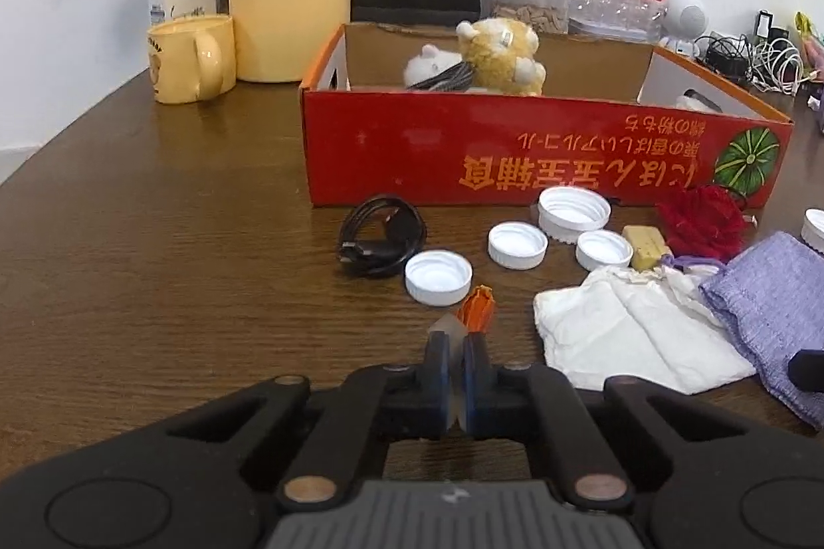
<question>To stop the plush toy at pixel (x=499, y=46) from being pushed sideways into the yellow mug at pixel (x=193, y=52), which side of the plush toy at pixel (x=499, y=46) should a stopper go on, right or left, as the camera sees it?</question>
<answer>left</answer>
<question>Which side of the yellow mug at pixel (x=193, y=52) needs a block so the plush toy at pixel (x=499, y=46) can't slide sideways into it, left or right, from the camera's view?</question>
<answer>right</answer>
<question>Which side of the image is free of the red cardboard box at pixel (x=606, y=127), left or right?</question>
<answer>left</answer>
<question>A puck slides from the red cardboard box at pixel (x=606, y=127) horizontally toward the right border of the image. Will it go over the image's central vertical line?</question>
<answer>no</answer>
